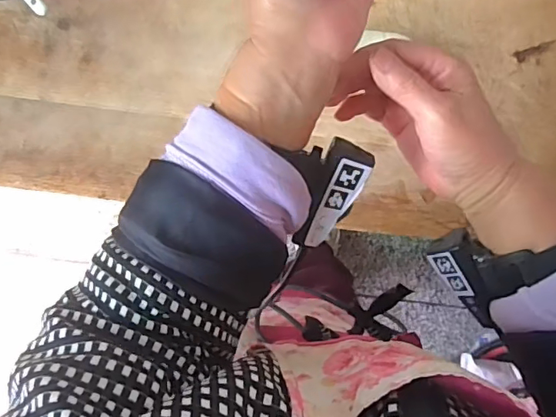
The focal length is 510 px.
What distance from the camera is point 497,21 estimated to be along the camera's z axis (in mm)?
621

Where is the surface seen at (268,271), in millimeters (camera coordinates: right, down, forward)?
(-6, 38, 313)

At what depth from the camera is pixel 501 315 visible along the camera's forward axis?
34.5cm

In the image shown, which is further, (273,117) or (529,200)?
(529,200)

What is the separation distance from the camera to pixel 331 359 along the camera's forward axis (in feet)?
0.933

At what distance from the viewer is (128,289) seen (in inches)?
10.81

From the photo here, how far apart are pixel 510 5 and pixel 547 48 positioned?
0.069 m

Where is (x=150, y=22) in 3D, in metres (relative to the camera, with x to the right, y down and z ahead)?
(-0.149, -0.216, 0.573)

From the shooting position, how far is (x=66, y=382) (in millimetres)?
224

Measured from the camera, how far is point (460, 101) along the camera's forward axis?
1.009ft

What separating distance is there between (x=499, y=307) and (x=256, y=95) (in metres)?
0.211

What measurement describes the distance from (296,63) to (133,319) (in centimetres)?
16.6

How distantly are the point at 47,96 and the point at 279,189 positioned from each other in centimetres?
39.5

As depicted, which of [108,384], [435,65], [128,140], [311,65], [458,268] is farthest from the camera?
[128,140]

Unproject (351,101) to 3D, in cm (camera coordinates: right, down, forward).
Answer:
(5.1, -7.5, 35.7)

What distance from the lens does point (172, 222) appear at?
275 mm

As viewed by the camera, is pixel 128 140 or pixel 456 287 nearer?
pixel 456 287

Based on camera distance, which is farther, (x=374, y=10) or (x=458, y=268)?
(x=374, y=10)

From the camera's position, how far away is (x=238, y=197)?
0.281 m

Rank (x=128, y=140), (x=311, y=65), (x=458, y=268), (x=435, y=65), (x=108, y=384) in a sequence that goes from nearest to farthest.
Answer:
1. (x=108, y=384)
2. (x=311, y=65)
3. (x=435, y=65)
4. (x=458, y=268)
5. (x=128, y=140)

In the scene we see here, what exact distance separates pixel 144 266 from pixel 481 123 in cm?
21.0

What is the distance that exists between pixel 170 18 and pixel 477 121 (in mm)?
400

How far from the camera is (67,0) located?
22.12 inches
